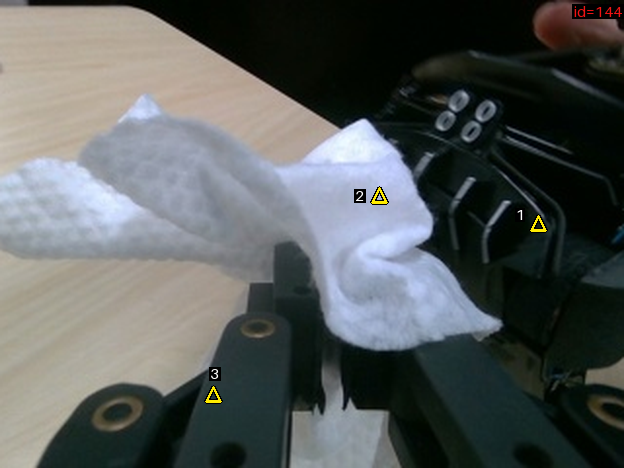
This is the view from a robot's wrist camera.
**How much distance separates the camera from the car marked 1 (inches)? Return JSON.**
{"answer_in": 3.1}

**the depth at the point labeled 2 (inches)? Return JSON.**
{"answer_in": 3.2}

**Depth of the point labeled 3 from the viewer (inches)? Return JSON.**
{"answer_in": 2.2}

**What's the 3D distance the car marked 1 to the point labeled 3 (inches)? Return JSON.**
{"answer_in": 2.5}

